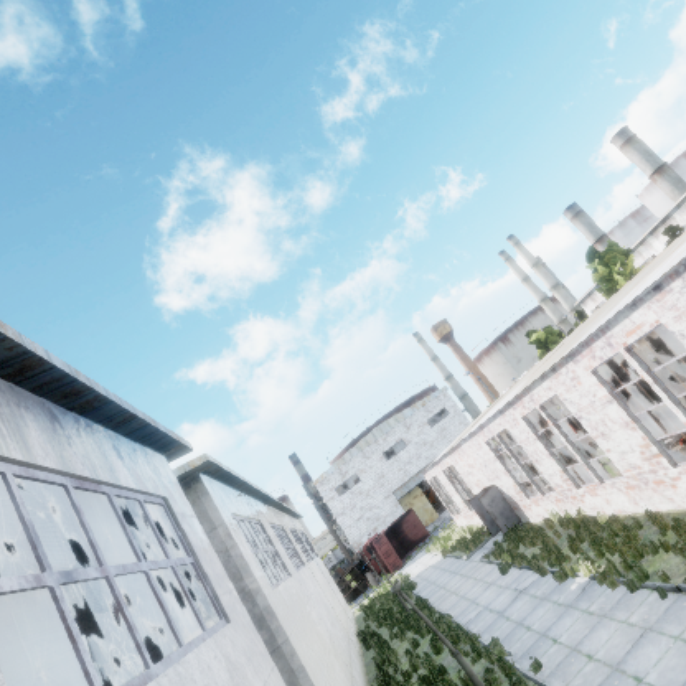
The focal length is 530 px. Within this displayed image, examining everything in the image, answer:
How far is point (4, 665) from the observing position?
9.64m

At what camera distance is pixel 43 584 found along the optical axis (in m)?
4.53

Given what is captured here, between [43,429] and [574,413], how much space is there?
14594 millimetres

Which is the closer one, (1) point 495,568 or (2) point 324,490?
(1) point 495,568

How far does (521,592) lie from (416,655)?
16.0ft

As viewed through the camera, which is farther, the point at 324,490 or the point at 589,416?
the point at 324,490

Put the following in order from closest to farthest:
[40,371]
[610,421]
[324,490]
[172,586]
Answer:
[40,371] → [172,586] → [610,421] → [324,490]

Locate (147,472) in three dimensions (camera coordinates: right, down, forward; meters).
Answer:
(-2.92, 1.91, 8.95)

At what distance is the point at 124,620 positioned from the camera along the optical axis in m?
5.56

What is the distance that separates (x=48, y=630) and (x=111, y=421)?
163 inches

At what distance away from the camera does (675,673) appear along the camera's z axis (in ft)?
28.7

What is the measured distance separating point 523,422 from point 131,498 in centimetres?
1581

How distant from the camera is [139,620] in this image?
9774 millimetres

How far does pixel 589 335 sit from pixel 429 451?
5149cm

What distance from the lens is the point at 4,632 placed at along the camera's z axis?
9.77 meters

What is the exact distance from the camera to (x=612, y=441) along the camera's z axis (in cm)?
1516

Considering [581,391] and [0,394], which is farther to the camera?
[581,391]

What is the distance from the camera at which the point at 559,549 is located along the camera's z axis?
18333 mm

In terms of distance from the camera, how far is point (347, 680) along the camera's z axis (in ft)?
56.2

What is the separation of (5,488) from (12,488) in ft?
0.17

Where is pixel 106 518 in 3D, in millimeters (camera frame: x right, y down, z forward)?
(-3998, 2946, 10279)

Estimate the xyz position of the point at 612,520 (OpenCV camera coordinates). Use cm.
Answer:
(845, 543, 1626)

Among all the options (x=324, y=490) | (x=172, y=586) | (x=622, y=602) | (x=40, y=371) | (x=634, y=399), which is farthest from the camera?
(x=324, y=490)
